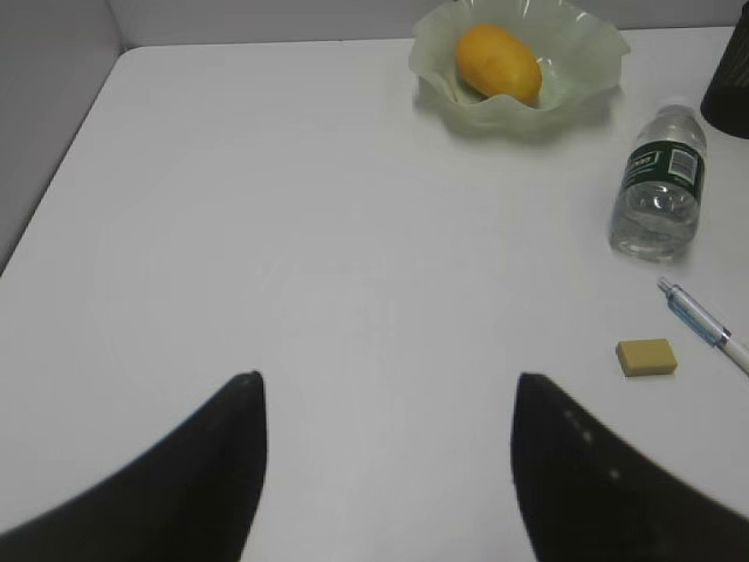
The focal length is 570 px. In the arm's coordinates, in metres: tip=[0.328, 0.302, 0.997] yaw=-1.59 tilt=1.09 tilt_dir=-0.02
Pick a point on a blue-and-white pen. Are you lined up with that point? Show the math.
Blue-and-white pen: pixel (687, 309)
Spot straight below the gripper: below the image
Gap right in the image ≈ 0.216 m
Gap up in the image ≈ 0.196 m
Image right, in the arm's axes = (cos(yaw), sin(yaw)) = (cos(-1.59), sin(-1.59)) = (-0.019, -1.000)
Image up, in the arm's axes = (-sin(yaw), cos(yaw)) = (1.000, -0.019)
Move = gap right × image right + gap up × image up = 0.216 × (-0.019, -1.000) + 0.196 × (1.000, -0.019) = (0.192, -0.220) m
Goal = tip + move = (0.328, 0.302) + (0.192, -0.220) = (0.520, 0.082) m
Distance to move = √(0.192² + (-0.220)²) = 0.292 m
Lined up (within 0.02 m)? 0.292 ≥ 0.02, so no
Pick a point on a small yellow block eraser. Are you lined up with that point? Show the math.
Small yellow block eraser: pixel (640, 356)
Spot straight below the gripper: below the image
Gap right in the image ≈ 0.171 m
Gap up in the image ≈ 0.155 m
Image right, in the arm's axes = (cos(yaw), sin(yaw)) = (cos(-1.59), sin(-1.59)) = (-0.019, -1.000)
Image up, in the arm's axes = (-sin(yaw), cos(yaw)) = (1.000, -0.019)
Move = gap right × image right + gap up × image up = 0.171 × (-0.019, -1.000) + 0.155 × (1.000, -0.019) = (0.152, -0.174) m
Goal = tip + move = (0.328, 0.302) + (0.152, -0.174) = (0.480, 0.128) m
Distance to move = √(0.152² + (-0.174)²) = 0.231 m
Lined up (within 0.02 m)? 0.231 ≥ 0.02, so no
